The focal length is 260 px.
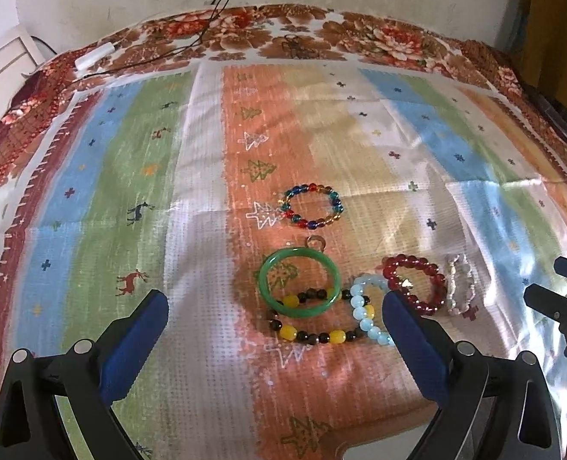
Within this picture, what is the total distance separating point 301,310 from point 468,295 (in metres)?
0.187

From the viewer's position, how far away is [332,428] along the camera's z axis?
6.51 inches

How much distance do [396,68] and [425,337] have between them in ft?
2.472

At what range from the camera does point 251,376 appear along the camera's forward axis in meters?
0.186

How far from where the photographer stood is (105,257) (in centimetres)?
23.3

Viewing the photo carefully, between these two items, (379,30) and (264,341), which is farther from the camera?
(379,30)

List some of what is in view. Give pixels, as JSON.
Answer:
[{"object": "brown garment", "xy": [562, 22]}, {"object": "green bangle", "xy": [299, 283]}, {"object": "black-and-yellow bead string", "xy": [307, 337]}]

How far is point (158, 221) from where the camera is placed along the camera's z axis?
26.4cm

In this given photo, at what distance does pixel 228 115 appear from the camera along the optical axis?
0.386m

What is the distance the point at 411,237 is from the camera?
0.272m

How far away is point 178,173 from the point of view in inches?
12.19

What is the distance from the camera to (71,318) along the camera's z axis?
0.190 metres

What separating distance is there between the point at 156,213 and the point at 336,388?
0.818 ft

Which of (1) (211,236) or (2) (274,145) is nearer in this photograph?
(1) (211,236)

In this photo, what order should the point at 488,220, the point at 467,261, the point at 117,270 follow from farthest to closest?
the point at 488,220 → the point at 467,261 → the point at 117,270

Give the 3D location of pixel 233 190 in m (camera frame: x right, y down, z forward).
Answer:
(-0.057, -0.045, 0.299)

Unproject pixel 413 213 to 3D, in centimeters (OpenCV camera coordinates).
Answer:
(15.6, -1.9, 29.0)

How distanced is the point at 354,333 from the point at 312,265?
7.7cm
